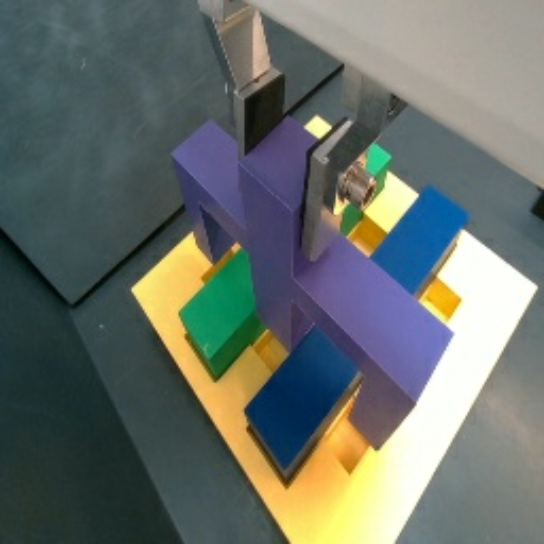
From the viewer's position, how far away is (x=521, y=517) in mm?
238

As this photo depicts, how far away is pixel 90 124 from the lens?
0.329 meters

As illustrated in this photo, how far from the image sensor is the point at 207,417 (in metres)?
0.283

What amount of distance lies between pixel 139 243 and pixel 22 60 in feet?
0.523

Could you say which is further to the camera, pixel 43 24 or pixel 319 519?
pixel 43 24

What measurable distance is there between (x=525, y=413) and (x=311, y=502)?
0.193m

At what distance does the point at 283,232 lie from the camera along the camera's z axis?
13.6cm

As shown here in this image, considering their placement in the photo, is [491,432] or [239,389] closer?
[239,389]

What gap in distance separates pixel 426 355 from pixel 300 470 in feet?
0.373

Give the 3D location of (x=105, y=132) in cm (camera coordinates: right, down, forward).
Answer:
(-16.3, -10.8, 33.5)

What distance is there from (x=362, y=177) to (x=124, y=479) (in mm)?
233

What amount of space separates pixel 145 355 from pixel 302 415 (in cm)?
17.6

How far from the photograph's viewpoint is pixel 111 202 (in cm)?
34.3

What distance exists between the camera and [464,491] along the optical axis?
0.246m

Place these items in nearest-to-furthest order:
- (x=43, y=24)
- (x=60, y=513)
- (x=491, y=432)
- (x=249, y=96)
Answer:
(x=249, y=96)
(x=60, y=513)
(x=491, y=432)
(x=43, y=24)

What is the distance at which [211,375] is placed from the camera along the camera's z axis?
243mm

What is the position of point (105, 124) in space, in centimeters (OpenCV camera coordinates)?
(-16.3, -11.4, 33.5)

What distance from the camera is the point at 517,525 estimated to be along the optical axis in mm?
236

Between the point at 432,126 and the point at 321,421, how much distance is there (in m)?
0.347

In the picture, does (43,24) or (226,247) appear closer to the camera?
(226,247)

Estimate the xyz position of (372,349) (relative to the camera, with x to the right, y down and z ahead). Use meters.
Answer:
(0.044, 0.023, 0.135)

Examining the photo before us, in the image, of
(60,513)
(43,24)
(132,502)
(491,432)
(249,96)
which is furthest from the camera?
(43,24)

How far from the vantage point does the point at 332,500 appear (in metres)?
0.204
